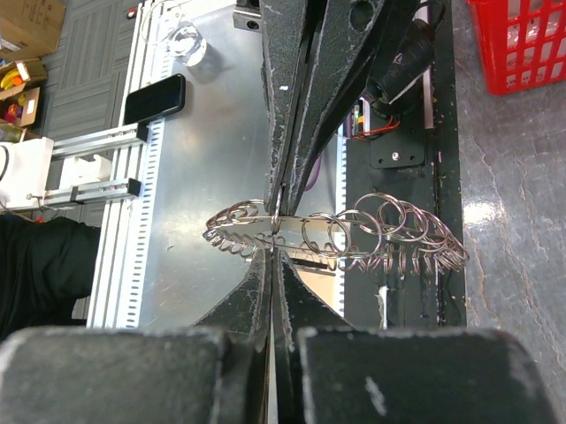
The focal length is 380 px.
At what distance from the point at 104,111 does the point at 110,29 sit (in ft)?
1.871

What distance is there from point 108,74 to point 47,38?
698 millimetres

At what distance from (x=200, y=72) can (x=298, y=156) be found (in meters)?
0.627

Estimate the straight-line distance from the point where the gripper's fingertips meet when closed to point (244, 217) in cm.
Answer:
3.5

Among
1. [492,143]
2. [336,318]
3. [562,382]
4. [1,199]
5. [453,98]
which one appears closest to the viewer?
[336,318]

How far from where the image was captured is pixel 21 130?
7.654ft

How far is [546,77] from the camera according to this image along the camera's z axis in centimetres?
42.6

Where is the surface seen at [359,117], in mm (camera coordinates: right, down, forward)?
(108, -135, 542)

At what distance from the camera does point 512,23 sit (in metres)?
0.324

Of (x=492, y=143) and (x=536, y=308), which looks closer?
(x=536, y=308)

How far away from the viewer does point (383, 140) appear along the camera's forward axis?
511 mm

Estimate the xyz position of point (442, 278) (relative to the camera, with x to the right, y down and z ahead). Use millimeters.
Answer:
(191, 80, 458)

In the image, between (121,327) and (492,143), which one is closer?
(492,143)

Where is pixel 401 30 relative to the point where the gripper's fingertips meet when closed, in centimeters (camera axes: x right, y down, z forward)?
(5.3, -9.2, 0.7)

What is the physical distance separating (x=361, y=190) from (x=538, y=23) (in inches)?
10.13

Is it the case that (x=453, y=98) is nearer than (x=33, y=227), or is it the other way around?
(x=453, y=98)

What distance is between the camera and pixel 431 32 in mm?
414

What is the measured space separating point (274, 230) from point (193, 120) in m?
0.567

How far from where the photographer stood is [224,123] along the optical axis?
2.135 ft

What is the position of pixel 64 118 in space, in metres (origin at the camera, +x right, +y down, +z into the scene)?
(-1.329, -0.567, 2.279)

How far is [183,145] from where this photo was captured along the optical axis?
680mm

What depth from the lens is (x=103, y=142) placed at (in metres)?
0.742

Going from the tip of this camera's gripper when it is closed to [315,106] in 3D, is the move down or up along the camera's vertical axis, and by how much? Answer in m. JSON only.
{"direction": "up", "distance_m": 0.056}

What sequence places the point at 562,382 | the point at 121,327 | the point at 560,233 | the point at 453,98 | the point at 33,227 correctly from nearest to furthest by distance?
the point at 562,382 → the point at 560,233 → the point at 453,98 → the point at 121,327 → the point at 33,227

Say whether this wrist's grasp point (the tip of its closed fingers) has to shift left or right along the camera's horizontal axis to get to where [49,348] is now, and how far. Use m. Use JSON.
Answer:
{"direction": "left", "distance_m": 0.016}

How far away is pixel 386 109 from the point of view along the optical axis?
1.612ft

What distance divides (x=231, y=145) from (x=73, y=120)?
2009 mm
